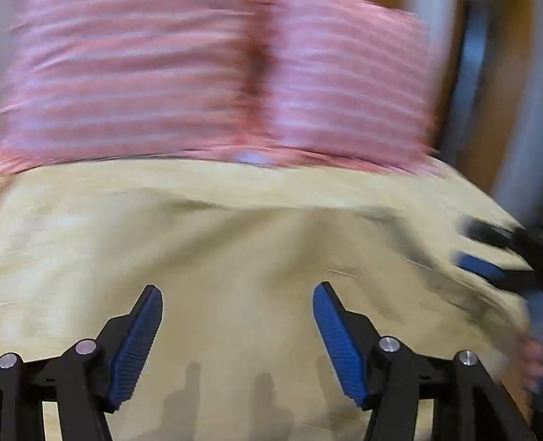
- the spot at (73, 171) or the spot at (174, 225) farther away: spot at (73, 171)
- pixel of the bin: Bin not visible.
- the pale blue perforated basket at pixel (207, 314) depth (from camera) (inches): Not visible.
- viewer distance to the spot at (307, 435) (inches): 6
